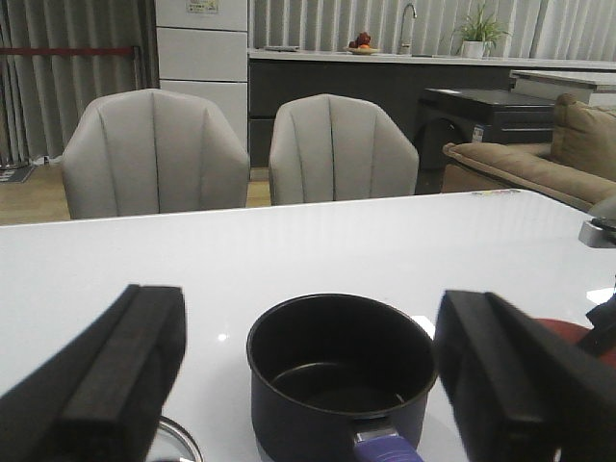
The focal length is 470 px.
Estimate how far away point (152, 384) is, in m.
0.084
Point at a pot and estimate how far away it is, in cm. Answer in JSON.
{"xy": [343, 368], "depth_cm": 50.6}
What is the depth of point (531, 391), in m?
0.079
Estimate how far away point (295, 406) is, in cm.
35.4
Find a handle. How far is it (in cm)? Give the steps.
Pixel: (390, 448)
Endpoints: (354, 448), (414, 448)
Span in pixels = 414 − 354 = 60 px
Real span ≈ 4.2 cm
Distance = focal length × real span / span in pixels = 470 × 4.2 / 60 = 32.9 cm
